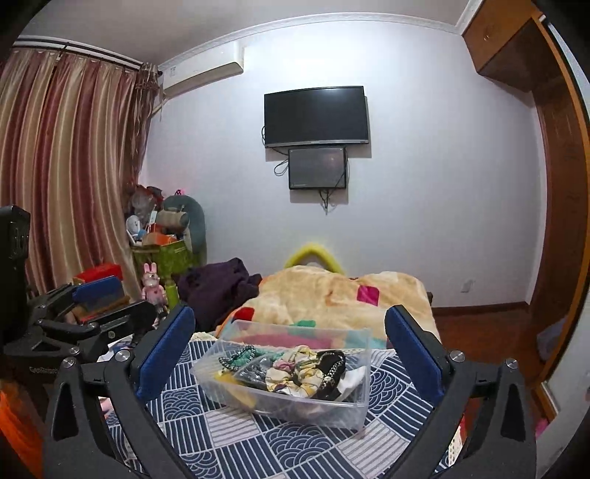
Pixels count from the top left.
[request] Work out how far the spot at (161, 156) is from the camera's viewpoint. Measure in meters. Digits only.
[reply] 1.827
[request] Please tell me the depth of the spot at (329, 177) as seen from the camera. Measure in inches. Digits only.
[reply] 56.5
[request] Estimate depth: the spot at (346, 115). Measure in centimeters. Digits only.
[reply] 131.0
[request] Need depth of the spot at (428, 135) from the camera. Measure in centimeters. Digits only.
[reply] 123.9
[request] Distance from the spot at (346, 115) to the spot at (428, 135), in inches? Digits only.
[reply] 23.7
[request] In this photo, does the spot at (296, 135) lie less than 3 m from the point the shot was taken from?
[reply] Yes
